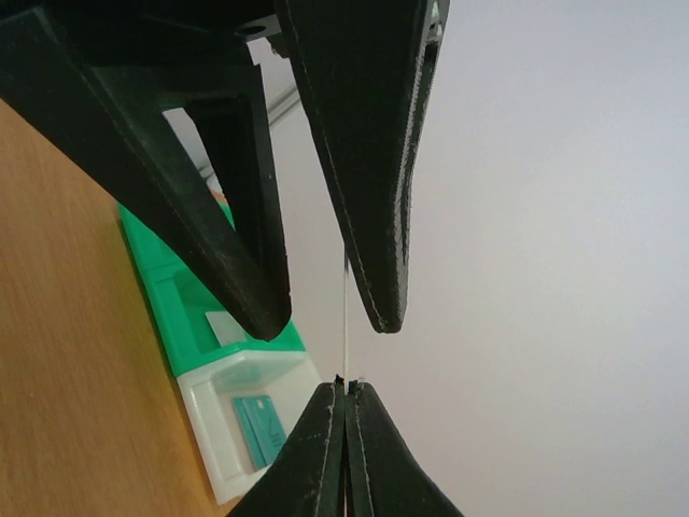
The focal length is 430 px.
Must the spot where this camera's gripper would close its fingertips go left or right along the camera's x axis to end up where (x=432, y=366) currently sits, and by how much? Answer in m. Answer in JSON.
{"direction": "right", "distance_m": 0.140}

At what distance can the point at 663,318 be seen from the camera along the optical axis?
546 mm

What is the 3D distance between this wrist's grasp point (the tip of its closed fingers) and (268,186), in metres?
0.059

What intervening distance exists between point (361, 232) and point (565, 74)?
2.269 ft

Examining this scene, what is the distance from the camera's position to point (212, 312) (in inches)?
21.93

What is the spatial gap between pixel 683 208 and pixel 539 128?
0.214 m

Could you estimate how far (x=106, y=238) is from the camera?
482 millimetres

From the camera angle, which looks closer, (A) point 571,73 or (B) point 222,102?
(B) point 222,102

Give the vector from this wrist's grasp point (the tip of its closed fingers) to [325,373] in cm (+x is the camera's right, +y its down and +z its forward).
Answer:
(-2.7, 16.7, 62.7)

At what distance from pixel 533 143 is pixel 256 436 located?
0.558m

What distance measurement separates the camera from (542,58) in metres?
0.639

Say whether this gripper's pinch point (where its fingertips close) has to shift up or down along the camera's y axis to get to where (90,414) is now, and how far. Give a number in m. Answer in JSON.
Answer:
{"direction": "down", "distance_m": 0.095}

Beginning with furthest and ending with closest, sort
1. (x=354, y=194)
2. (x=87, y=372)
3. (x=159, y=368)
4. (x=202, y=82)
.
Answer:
(x=159, y=368) → (x=87, y=372) → (x=202, y=82) → (x=354, y=194)

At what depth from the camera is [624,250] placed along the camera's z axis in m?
0.571

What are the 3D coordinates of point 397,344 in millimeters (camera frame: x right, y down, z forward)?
(91, 143, 682)

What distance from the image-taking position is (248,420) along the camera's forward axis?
1.599 ft

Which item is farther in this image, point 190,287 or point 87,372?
point 190,287

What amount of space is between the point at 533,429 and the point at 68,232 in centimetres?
63.7

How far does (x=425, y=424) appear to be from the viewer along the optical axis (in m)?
0.649

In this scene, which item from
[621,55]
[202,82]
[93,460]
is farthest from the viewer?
[621,55]

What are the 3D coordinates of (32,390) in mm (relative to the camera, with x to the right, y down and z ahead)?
(-231, 101, 313)

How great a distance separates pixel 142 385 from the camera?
40.0 centimetres

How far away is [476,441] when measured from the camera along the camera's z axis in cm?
61.9

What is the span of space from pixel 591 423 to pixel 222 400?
485mm

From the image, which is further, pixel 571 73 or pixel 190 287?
pixel 571 73

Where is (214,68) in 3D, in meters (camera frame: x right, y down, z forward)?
(-0.030, -0.045, 0.101)

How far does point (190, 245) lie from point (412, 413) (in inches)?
25.22
